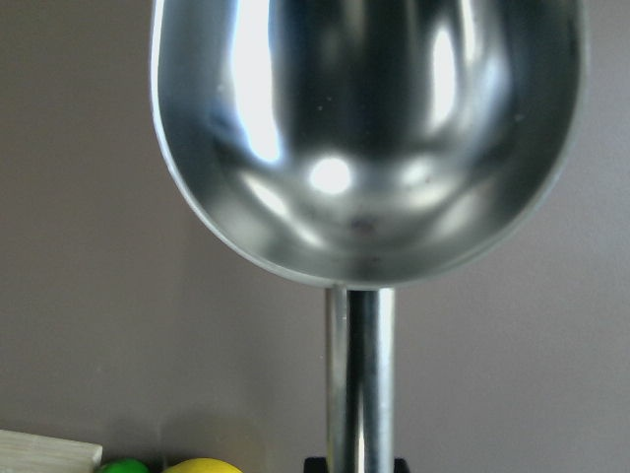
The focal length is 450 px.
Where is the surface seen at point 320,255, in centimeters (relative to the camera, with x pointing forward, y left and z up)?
(12.1, -0.1, -0.6)

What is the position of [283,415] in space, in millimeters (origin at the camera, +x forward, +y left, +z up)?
(374, 26, -148)

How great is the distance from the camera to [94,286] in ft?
1.100

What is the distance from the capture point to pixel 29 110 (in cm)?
30.2

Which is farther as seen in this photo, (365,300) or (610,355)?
(610,355)

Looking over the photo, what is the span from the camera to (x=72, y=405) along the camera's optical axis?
1.172ft

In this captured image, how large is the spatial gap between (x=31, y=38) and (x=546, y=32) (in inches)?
12.06

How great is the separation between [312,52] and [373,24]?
19 mm

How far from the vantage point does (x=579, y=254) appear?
0.359 m

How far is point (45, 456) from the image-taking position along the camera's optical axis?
349mm

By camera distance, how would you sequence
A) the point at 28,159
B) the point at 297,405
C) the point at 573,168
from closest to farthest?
the point at 28,159 < the point at 573,168 < the point at 297,405

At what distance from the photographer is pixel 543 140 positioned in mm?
127

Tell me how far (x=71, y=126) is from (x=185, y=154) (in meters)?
0.240

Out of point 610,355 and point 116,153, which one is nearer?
point 116,153

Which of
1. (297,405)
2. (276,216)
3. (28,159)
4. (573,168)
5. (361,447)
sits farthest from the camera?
(297,405)

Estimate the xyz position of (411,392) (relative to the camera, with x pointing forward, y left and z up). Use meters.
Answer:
(0.378, -0.079, -0.131)

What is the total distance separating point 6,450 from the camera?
34.5 cm

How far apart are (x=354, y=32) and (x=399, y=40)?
0.043 ft

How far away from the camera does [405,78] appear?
136 mm

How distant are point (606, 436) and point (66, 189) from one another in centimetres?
48.9

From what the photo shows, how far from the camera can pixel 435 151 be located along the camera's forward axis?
0.451ft

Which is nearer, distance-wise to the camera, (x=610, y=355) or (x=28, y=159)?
(x=28, y=159)

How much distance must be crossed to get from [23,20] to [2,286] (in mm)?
184
